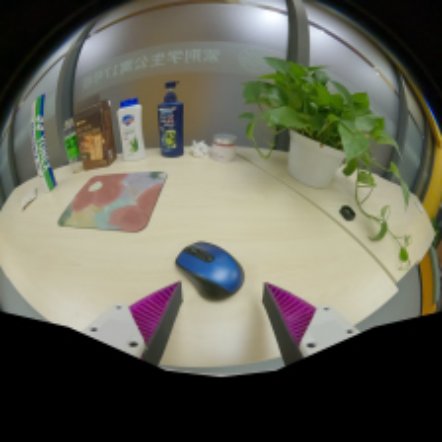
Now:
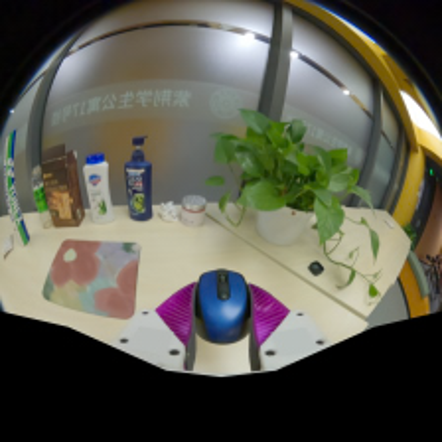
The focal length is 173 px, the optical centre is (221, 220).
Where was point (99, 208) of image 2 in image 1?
[131, 145]
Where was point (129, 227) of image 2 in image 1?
[159, 162]
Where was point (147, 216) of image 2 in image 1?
[178, 152]
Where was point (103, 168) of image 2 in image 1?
[136, 110]
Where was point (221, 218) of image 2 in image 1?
[252, 156]
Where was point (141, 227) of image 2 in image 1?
[171, 162]
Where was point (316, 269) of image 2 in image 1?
[348, 214]
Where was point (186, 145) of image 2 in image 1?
[218, 94]
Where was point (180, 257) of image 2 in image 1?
[206, 183]
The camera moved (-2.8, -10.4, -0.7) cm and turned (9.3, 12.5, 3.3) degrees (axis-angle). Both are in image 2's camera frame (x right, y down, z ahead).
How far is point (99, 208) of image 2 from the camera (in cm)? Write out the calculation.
In image 1: (131, 145)
Lens distortion: too large to triangulate
Estimated depth ≈ 40.0 cm
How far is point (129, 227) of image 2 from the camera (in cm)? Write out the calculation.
In image 1: (159, 162)
Lens distortion: too large to triangulate
Estimated depth ≈ 43.8 cm
